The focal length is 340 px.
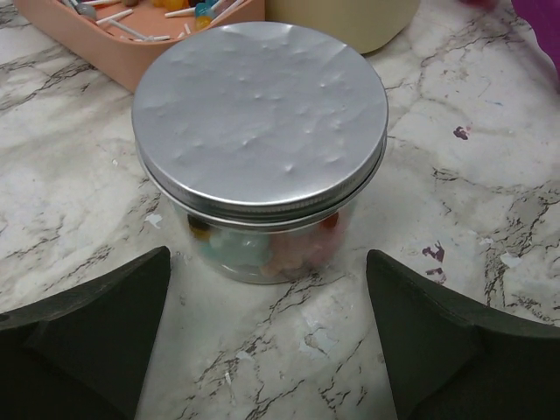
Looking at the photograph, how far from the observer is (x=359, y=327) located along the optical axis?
134mm

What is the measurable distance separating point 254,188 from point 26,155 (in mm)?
155

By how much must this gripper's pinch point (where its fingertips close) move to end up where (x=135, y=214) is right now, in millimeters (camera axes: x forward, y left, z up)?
(9, 62, 19)

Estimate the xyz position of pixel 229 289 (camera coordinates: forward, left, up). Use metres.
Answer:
(0.142, 0.022, -0.031)

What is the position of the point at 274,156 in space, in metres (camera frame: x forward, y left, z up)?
(0.093, 0.002, 0.016)

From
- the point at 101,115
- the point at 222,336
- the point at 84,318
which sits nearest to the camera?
the point at 84,318

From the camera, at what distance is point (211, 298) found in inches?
5.51

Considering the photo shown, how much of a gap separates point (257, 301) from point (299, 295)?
0.057 feet

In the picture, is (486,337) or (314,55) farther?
(314,55)

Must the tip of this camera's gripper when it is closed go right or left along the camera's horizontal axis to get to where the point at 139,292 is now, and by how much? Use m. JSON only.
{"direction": "left", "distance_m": 0.042}

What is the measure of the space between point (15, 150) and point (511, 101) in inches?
10.92

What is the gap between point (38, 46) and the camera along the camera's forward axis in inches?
8.47

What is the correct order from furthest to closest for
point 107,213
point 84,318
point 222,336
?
point 107,213 → point 222,336 → point 84,318

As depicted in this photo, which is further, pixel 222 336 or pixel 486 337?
pixel 222 336

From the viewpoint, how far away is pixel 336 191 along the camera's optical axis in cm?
9.2

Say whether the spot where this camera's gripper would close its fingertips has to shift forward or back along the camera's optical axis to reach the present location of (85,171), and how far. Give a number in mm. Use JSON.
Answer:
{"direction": "forward", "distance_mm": 21}

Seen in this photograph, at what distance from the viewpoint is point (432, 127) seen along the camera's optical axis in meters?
0.18

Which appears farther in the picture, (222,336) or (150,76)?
(222,336)

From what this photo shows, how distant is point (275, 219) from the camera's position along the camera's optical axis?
92 mm

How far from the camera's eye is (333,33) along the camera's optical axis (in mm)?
215

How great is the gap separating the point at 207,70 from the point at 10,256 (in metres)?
0.12

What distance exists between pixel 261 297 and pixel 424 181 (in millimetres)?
95

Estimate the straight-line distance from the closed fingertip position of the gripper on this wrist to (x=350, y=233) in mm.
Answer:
38

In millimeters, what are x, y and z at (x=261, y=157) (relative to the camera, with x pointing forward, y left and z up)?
(92, 6, 15)

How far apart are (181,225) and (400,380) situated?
107 millimetres

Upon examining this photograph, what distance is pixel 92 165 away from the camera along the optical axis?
172 millimetres

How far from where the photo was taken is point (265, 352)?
13.0cm
